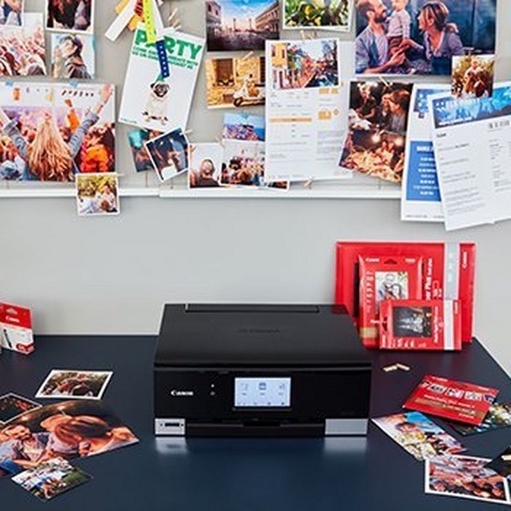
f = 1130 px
* **object length the black printer lid at pixel (258, 336):** 36 cm
* **measured depth of the black inkjet printer at pixel (261, 371):** 193 cm
* **approx. length of the black inkjet printer at pixel (261, 371):** 38 cm
* **bigger object the red and white packaging at pixel (435, 273) | the small instant photo at pixel (74, 384):** the red and white packaging
